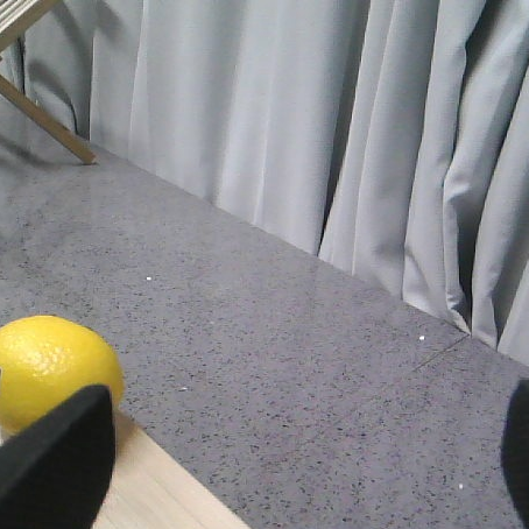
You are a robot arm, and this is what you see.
<question>Does the lemon appear on the right-hand side relative to the gripper? True or false?</question>
<answer>false</answer>
<question>Suppose you drive the end effector forward by 81 millimeters. Would you still come up short of the lemon? True or false?</question>
<answer>true</answer>
